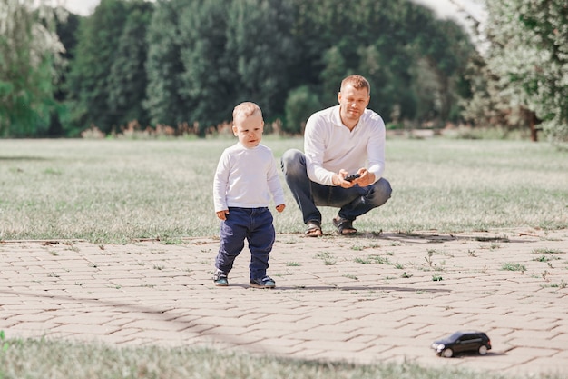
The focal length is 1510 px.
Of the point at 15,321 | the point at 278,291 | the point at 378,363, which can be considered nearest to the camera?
the point at 378,363

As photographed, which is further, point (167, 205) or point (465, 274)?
point (167, 205)

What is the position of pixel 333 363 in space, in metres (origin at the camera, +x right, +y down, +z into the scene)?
(0.22, 0.77, 6.73)

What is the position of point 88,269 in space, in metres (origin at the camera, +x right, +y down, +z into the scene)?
(-1.50, 0.61, 11.58)

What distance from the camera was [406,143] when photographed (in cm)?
7271

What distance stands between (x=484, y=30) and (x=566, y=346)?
53.1 metres

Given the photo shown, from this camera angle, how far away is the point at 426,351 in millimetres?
7284

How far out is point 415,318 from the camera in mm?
8499

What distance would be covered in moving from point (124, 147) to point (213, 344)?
5800 centimetres

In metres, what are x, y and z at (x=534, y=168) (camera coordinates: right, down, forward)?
(5.99, -0.50, 36.19)

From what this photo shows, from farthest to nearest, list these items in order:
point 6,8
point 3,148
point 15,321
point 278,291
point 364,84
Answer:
1. point 3,148
2. point 6,8
3. point 364,84
4. point 278,291
5. point 15,321

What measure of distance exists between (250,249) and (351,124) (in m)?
4.09

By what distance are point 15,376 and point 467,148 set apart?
55.1 metres

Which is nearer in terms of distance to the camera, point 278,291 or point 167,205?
point 278,291

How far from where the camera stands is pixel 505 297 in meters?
9.69

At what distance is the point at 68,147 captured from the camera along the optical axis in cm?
6805

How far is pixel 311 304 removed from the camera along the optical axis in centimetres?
921

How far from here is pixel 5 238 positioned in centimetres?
1444

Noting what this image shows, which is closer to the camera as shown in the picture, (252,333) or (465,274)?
(252,333)

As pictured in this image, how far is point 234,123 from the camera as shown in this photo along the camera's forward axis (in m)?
10.6

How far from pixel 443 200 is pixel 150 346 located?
15.0m

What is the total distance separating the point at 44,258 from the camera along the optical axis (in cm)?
1239

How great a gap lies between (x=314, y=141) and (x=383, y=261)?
8.25ft
